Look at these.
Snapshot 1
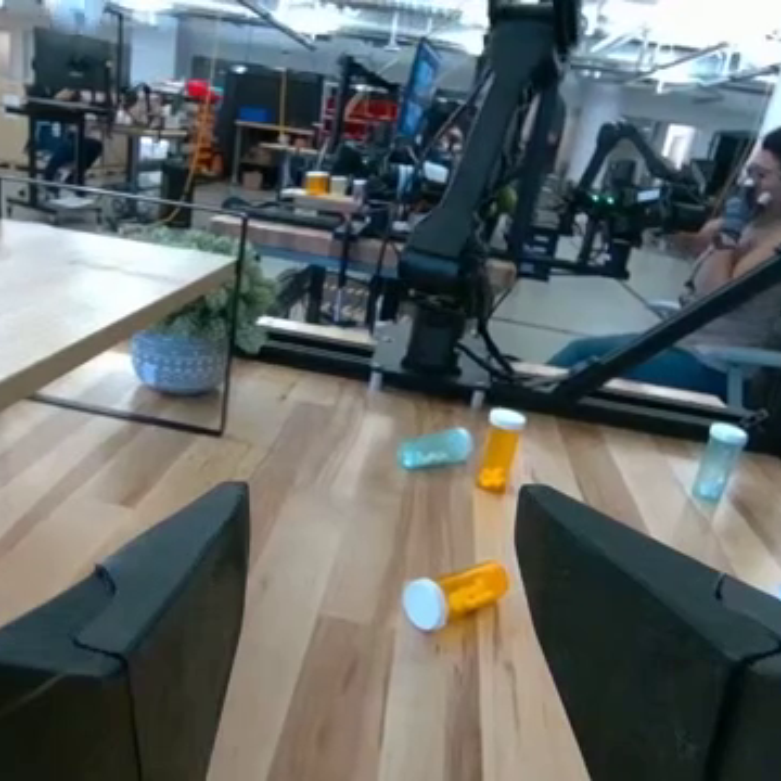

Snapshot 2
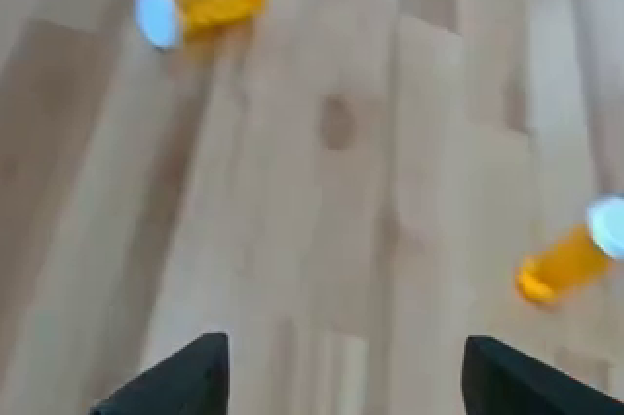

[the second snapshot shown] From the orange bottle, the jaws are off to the left as seen in the photo.
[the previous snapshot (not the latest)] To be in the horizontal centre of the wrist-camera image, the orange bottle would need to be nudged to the left.
